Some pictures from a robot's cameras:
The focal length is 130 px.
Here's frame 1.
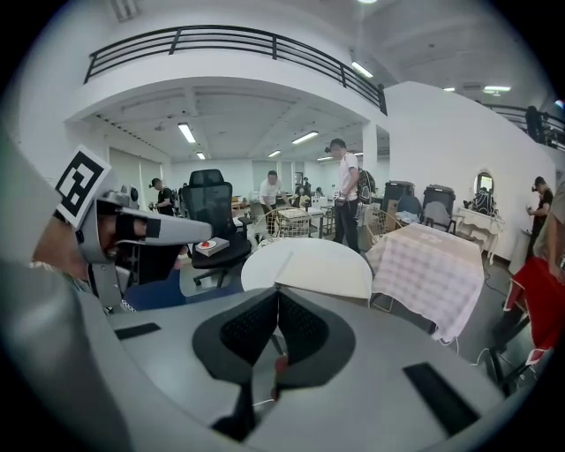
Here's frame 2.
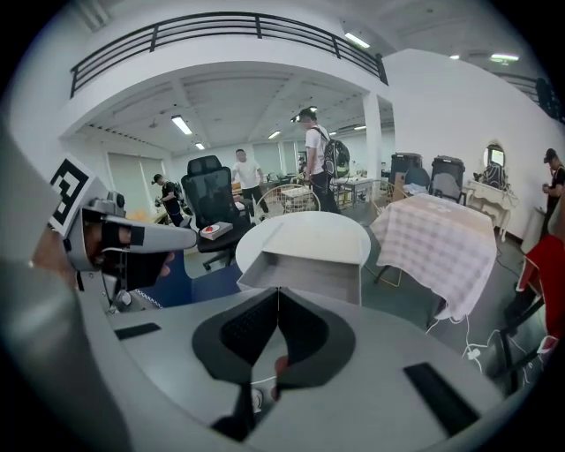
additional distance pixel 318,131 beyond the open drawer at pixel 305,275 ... 1.0 m
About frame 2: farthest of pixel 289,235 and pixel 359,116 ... pixel 359,116
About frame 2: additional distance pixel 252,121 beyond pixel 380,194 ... 1.0 m
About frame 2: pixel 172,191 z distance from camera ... 2.1 m
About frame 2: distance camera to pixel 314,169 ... 1.5 m
